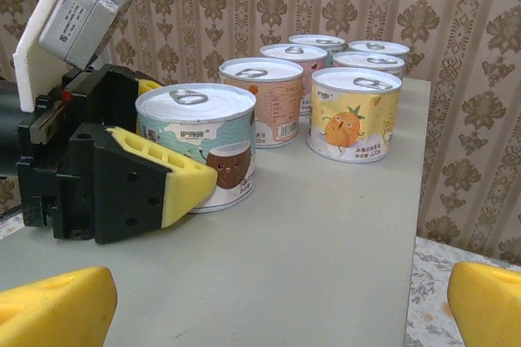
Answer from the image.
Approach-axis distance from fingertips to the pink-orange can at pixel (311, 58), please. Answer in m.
0.289
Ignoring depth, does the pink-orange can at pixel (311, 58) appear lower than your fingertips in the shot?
no
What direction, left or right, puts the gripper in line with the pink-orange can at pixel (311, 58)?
right
